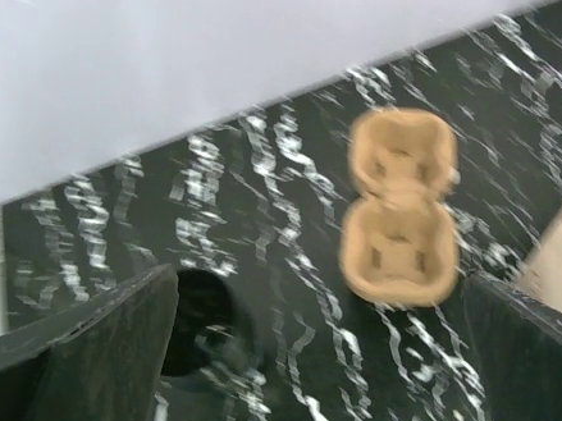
The brown cup carrier located at [400, 251] within 250 mm of the fingers' ends?
nope
